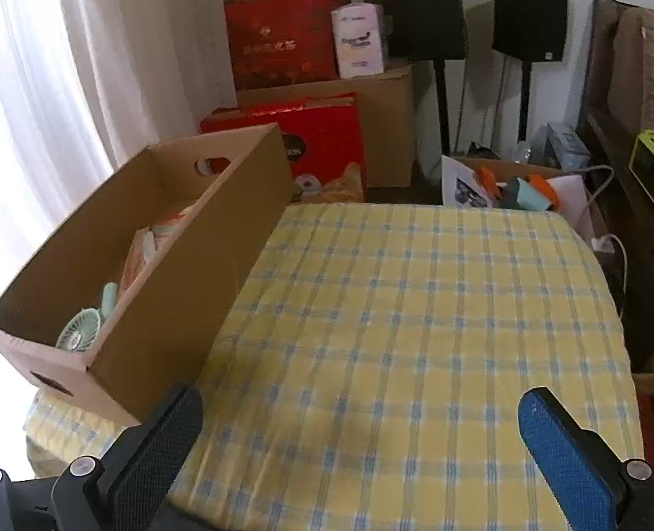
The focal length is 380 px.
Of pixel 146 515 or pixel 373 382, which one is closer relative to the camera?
pixel 146 515

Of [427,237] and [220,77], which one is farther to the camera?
[220,77]

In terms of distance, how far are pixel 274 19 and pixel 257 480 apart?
2.604 ft

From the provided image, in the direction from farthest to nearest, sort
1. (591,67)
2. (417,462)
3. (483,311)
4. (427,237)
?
(591,67) → (427,237) → (483,311) → (417,462)

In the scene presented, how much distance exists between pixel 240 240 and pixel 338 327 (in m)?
0.146

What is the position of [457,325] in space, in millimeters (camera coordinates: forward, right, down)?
(330, 119, 55)

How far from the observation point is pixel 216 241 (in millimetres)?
362

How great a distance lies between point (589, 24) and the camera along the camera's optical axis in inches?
28.92

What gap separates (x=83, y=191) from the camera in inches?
19.73

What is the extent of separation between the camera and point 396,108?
2.424 feet

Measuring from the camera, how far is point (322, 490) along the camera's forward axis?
0.236 m

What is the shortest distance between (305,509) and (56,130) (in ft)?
1.947

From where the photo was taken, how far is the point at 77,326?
0.344 metres

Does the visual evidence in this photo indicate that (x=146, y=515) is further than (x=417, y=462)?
No

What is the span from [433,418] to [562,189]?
0.702 meters

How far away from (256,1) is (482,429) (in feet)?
2.733

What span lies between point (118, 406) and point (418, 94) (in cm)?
109.3

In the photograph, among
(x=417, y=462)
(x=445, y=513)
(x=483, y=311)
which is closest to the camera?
(x=445, y=513)

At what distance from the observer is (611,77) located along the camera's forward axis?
74.9cm

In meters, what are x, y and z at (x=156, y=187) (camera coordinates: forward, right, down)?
(0.578, -0.283, -0.129)

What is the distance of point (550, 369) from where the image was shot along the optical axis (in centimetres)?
27.5

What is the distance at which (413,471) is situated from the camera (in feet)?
0.774

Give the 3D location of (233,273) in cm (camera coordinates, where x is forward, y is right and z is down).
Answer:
(39.8, -9.9, 0.9)
